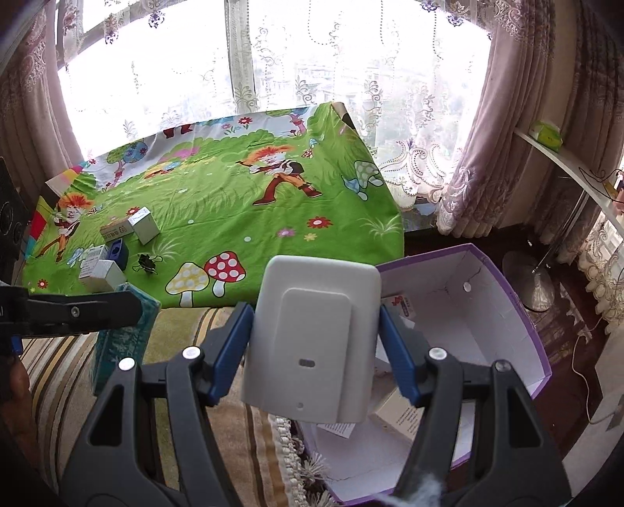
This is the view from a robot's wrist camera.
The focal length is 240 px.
8 centimeters — is the point at x=261, y=444 closer than that to the camera?
A. No
B. Yes
A.
which is deeper the point at x=198, y=354 or the point at x=437, y=333
A. the point at x=198, y=354
B. the point at x=437, y=333
B.
Distance from camera: which is greater, the point at x=311, y=388 or the point at x=359, y=434?
A. the point at x=359, y=434
B. the point at x=311, y=388
A.
How much more distant than the point at x=424, y=355 is the point at x=337, y=229?
A. 13 centimeters
B. 27 centimeters
B.
Say how far the point at x=261, y=444 is from the point at x=437, y=333.
A. 32 centimeters
B. 66 centimeters
A.
